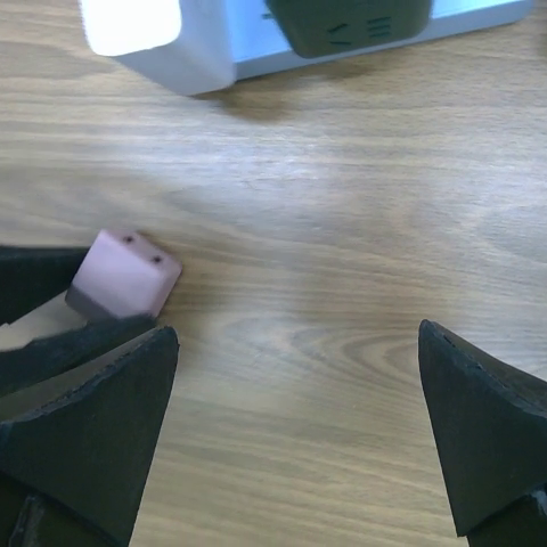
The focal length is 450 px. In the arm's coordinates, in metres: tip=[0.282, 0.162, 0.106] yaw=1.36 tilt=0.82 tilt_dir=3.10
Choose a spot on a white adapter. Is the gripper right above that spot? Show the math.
White adapter: pixel (133, 29)
Spot straight below the gripper: (332, 304)
Offset right in the image ≈ -0.051 m
Offset up in the image ≈ 0.101 m
Image right, in the arm's axes = (cos(yaw), sin(yaw)) = (cos(1.36), sin(1.36)) = (0.209, 0.978)
Image up, in the arm's axes = (-sin(yaw), cos(yaw)) = (-0.978, 0.209)
Move = offset right × image right + offset up × image up = -0.051 × (0.209, 0.978) + 0.101 × (-0.978, 0.209) = (-0.109, -0.029) m
Goal = tip + move = (0.282, 0.162) + (-0.109, -0.029) = (0.173, 0.133) m
Length of the move = √((-0.109)² + (-0.029)²) = 0.113 m
Lined up (within 0.02 m)? 0.113 ≥ 0.02, so no
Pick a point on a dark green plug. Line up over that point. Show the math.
Dark green plug: pixel (350, 23)
Spot straight below the gripper: (332, 304)
Offset right in the image ≈ 0.017 m
Offset up in the image ≈ 0.107 m
Image right, in the arm's axes = (cos(yaw), sin(yaw)) = (cos(1.36), sin(1.36)) = (0.209, 0.978)
Image up, in the arm's axes = (-sin(yaw), cos(yaw)) = (-0.978, 0.209)
Move = offset right × image right + offset up × image up = 0.017 × (0.209, 0.978) + 0.107 × (-0.978, 0.209) = (-0.101, 0.039) m
Goal = tip + move = (0.282, 0.162) + (-0.101, 0.039) = (0.181, 0.201) m
Length of the move = √((-0.101)² + 0.039²) = 0.108 m
Lined up before moving (within 0.02 m)? 0.108 ≥ 0.02, so no
